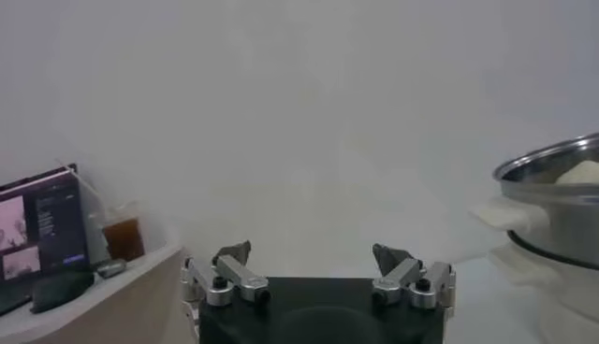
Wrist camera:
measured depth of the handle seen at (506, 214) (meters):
0.296
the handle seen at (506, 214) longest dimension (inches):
2.9
